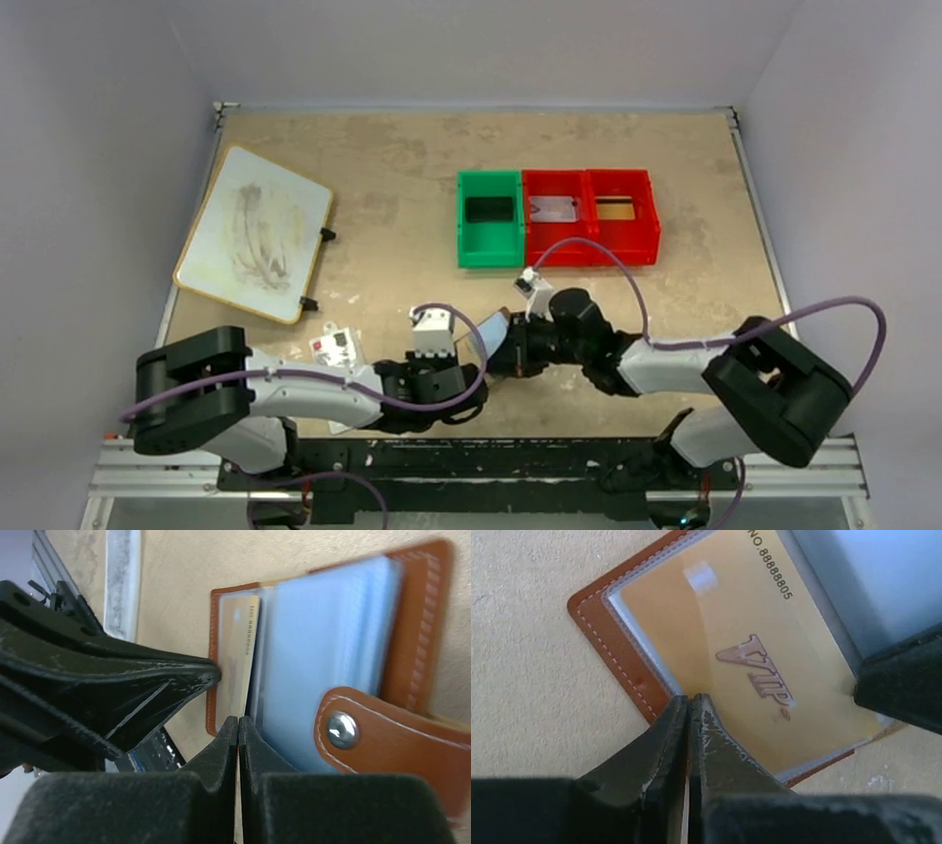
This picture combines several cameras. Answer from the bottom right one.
<question>Quick one: lateral offset from the jaws to the brown leather card holder at [611, 643]? Use a full sentence.</question>
<answer>The left/right gap between the gripper fingers and the brown leather card holder at [611, 643] measures 0.027 m left.</answer>
<question>If the hand keeps moving straight where it points, how far until the fingertips are level with the golden credit card at [730, 629]? Use a full sentence.</question>
<answer>The gripper's remaining advance to be level with the golden credit card at [730, 629] is 0.017 m.</answer>
<question>To center the gripper on the golden credit card at [730, 629], go left or right? Use a full sentence.</question>
<answer>The golden credit card at [730, 629] lies to the gripper's right.</answer>
